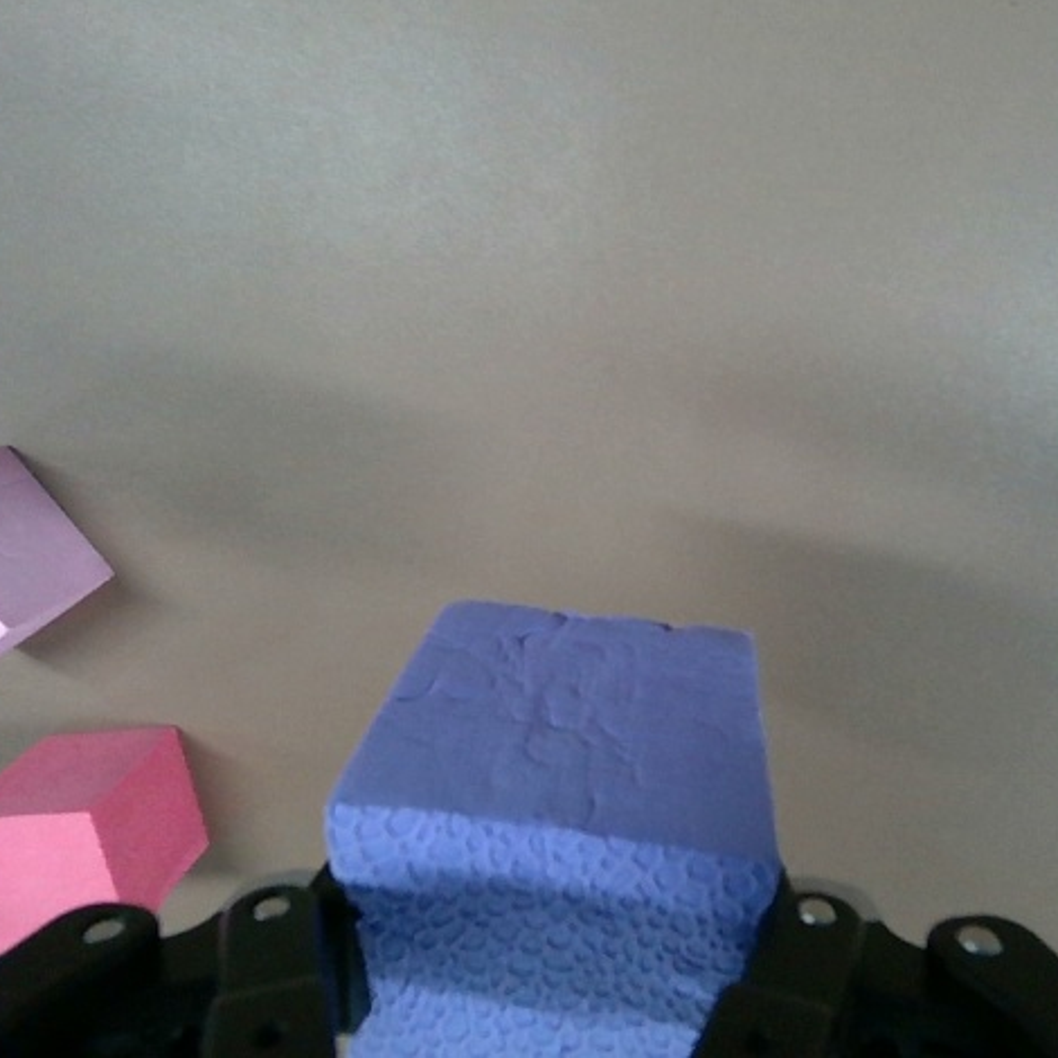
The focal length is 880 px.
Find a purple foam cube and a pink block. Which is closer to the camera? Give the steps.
Purple foam cube: at (552, 811), depth ~ 11.8 cm
Pink block: at (91, 820), depth ~ 31.0 cm
Comparison: 11.8 < 31.0
Closer: purple foam cube
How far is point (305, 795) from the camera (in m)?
0.372
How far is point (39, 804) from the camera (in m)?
0.319
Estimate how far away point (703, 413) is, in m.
0.317
